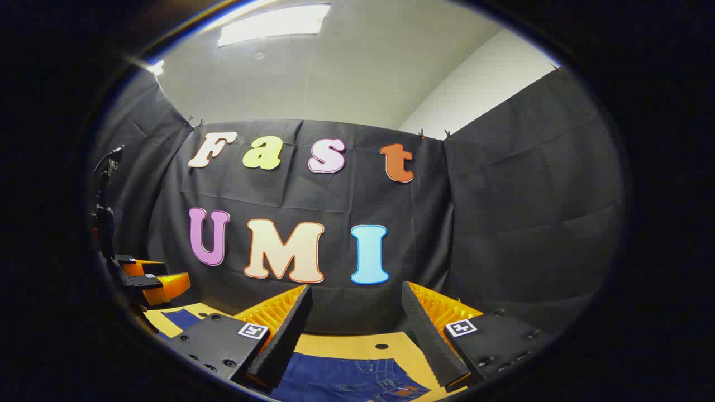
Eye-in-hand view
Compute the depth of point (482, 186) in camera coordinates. Approx. 759 mm
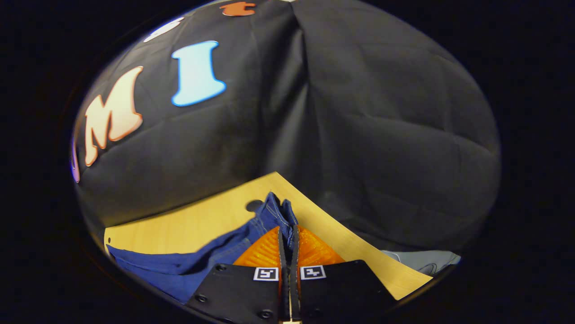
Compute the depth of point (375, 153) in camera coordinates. Approx. 401 mm
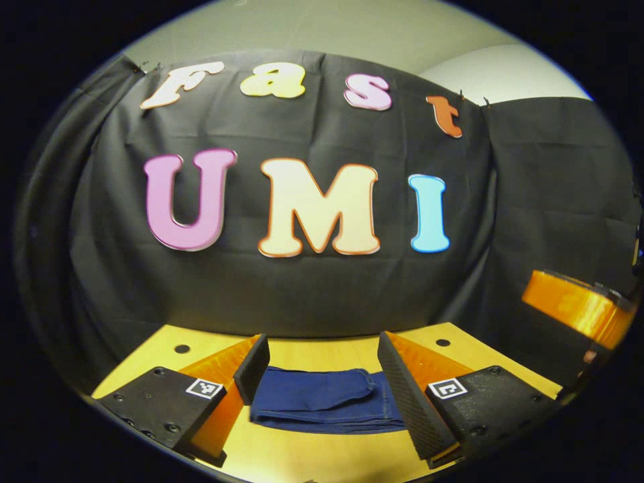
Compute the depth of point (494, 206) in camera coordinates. Approx. 672 mm
